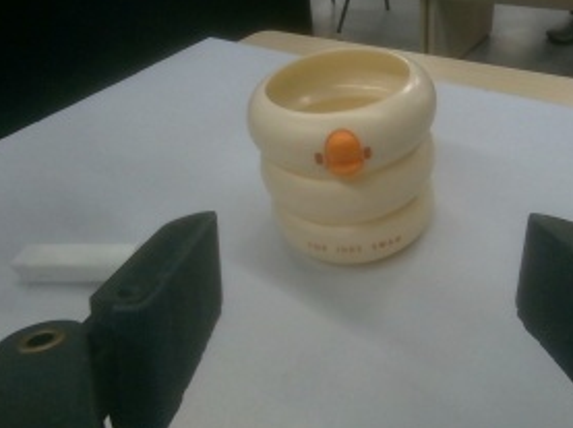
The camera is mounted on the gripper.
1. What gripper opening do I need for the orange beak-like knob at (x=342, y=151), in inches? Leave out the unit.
0.8
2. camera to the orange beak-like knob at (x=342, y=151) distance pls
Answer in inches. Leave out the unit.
8.3
